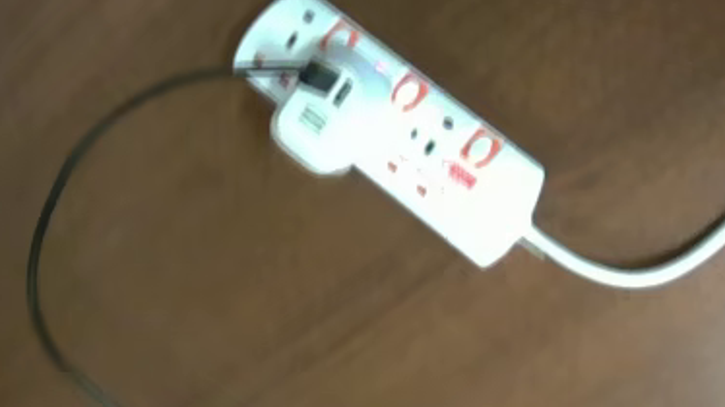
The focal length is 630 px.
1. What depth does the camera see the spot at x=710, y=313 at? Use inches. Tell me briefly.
Around 13.9 inches.
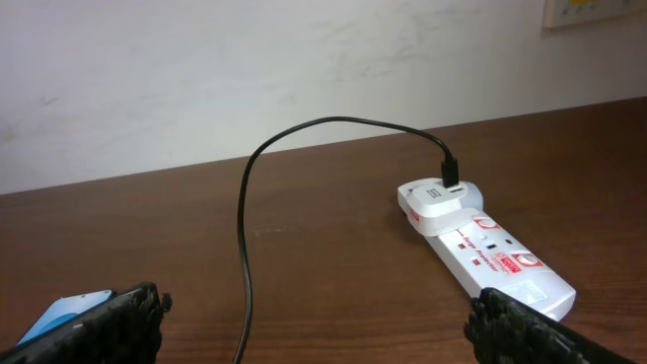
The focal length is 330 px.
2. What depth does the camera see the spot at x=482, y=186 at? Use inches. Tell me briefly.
Around 16.6 inches.
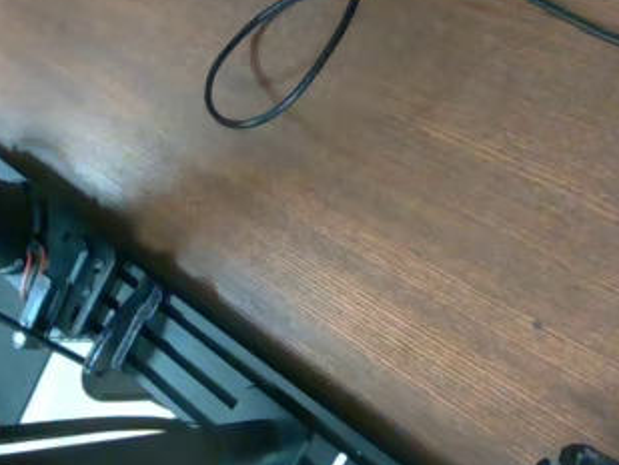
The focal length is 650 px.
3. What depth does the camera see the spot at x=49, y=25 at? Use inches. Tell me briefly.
Around 20.6 inches.
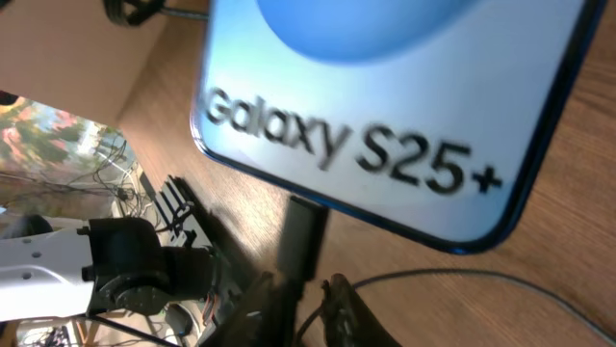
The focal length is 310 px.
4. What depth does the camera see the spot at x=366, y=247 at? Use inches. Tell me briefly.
Around 12.2 inches.
